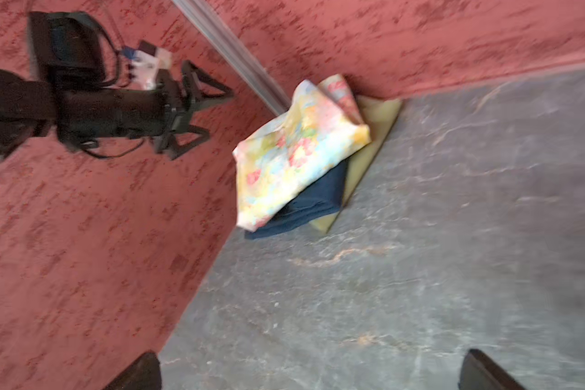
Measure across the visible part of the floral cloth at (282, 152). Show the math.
Real size ≈ 23.6 cm
Edges: (237, 188), (353, 98)
Size in the image = √((353 - 237)² + (188 - 98)²) = 147 px
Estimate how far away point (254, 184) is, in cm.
50.0
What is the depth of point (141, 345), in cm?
61.9
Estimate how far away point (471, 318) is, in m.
0.28
